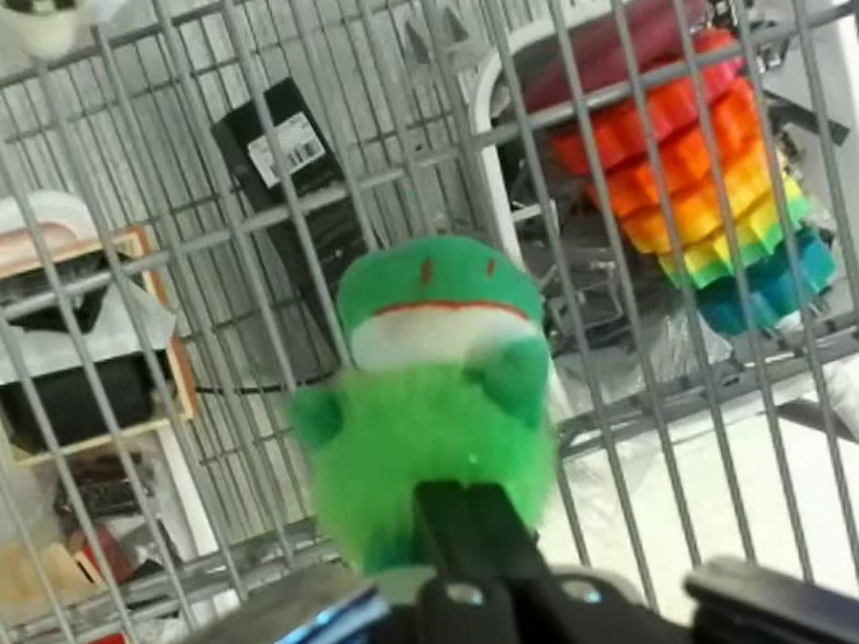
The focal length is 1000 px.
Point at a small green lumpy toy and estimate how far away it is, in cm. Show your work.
Pixel: (420, 417)
Edge pixels: (298, 434), (547, 366)
Span in the image = sqrt((547 - 298)**2 + (434 - 366)**2) = 258 px
Real span ~ 4.5 cm
Distance from the camera = focal length * real span / span in the image = 1000 * 4.5 / 258 = 17.4 cm
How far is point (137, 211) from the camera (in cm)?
91.6
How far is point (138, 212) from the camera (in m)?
0.916
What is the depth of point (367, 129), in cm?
91.0
